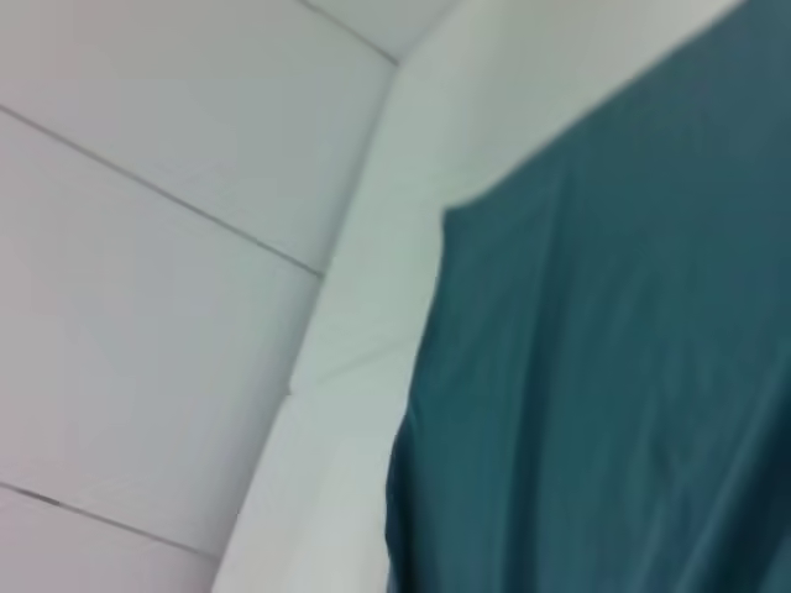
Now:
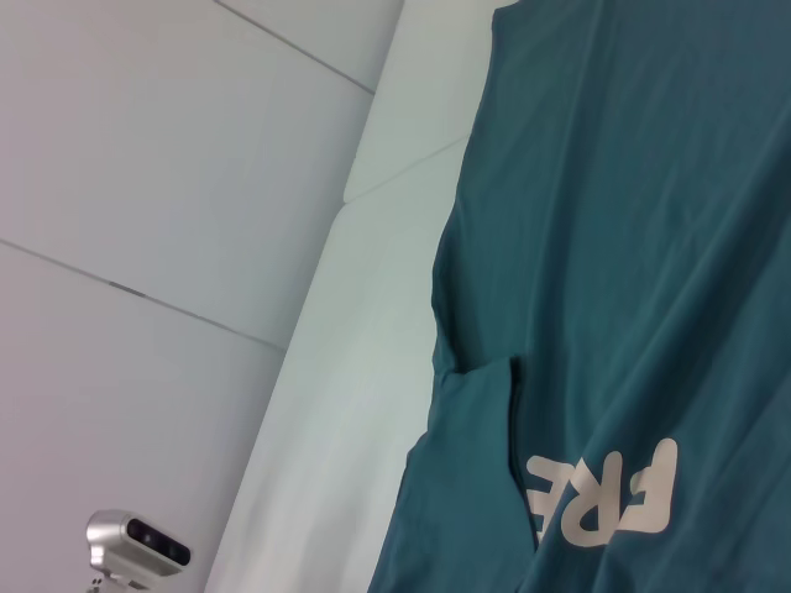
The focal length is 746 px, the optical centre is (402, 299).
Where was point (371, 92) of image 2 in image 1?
[318, 275]
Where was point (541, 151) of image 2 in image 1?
[500, 361]
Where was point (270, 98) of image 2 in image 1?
[213, 282]
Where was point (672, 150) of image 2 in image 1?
[647, 378]
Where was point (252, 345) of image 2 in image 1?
[180, 556]
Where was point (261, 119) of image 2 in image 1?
[202, 304]
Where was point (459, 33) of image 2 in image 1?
[408, 224]
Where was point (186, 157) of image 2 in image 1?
[117, 347]
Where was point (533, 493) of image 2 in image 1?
out of view
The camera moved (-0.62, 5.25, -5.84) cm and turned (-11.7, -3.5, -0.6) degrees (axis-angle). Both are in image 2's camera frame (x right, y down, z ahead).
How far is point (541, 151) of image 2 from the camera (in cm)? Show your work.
Match in image 1: (500, 361)
Lens distortion: small
Without the rotation = (500, 361) rotated by (11.7, 3.5, 0.6) degrees = (548, 209)
Disparity in y = 209 − 151 = 58 px
Pixels from centre = 209 − 299 = -90 px
Depth = (focal length × move down − pixels from centre × move ahead) ÷ disparity = (746 × 5.25 − (-90) × (-5.84)) ÷ 58 = (3916.5 − 525.6) ÷ 58 = 3390.9 ÷ 58 = 58.5 cm
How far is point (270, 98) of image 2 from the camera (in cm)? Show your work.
Match in image 1: (213, 282)
Lens distortion: small
Without the rotation = (213, 282) rotated by (11.7, 3.5, 0.6) degrees = (258, 126)
Disparity in y = 126 − 98 = 28 px
Pixels from centre = 126 − 299 = -173 px
Depth = (focal length × move down − pixels from centre × move ahead) ÷ disparity = (746 × 5.25 − (-173) × (-5.84)) ÷ 28 = (3916.5 − 1010.32) ÷ 28 = 2906.18 ÷ 28 = 103.8 cm
